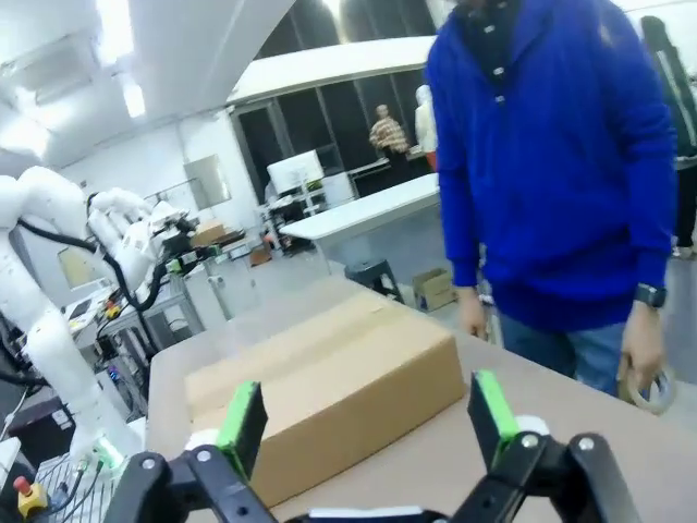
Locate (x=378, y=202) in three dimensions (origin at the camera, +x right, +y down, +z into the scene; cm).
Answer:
(16.3, -38.3, 217.8)

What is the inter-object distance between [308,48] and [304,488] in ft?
19.391

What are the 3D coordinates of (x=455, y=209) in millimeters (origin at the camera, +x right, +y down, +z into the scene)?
(218, -125, 781)

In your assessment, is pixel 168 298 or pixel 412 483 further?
pixel 168 298

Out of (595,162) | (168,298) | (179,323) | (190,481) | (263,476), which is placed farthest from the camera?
(179,323)

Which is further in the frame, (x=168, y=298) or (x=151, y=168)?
(x=151, y=168)

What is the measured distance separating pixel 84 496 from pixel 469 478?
81.4 cm

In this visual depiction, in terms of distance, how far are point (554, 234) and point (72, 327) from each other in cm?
223.8

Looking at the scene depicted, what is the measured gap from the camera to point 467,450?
421 mm

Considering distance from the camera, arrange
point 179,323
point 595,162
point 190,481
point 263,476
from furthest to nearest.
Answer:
point 179,323 → point 595,162 → point 263,476 → point 190,481

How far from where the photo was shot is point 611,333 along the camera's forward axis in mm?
606

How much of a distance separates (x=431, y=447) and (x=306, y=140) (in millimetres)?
5676

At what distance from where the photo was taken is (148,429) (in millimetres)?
645

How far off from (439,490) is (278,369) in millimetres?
269

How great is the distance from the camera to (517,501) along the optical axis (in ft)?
0.249

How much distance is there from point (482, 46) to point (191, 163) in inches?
208.55

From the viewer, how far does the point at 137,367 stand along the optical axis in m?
2.238

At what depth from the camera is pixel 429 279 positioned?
2672 mm

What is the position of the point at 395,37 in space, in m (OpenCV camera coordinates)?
(0.748, -3.732, 5.540)

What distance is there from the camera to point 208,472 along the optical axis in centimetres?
8.9

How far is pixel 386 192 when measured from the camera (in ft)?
7.962

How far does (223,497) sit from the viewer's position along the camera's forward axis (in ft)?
0.268

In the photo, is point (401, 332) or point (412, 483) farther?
point (401, 332)
